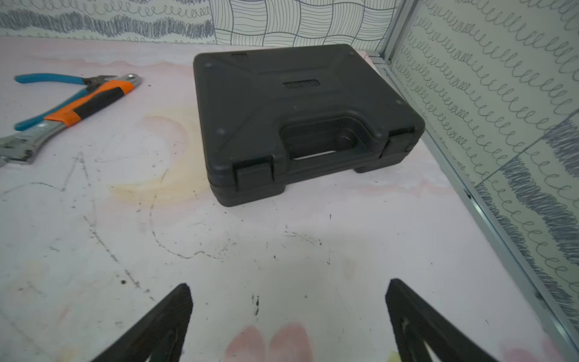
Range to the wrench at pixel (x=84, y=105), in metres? The camera is 0.257m from the wrench at pixel (x=84, y=105).
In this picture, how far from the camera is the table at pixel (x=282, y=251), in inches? Somewhere near 7.6in.
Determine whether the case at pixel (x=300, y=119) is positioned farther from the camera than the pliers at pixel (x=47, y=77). nope
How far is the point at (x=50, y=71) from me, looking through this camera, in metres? Somewhere near 0.311m.
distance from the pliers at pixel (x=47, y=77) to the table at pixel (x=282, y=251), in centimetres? The distance is about 40.9cm.
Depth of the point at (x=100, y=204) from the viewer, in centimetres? It's 20.1cm away.
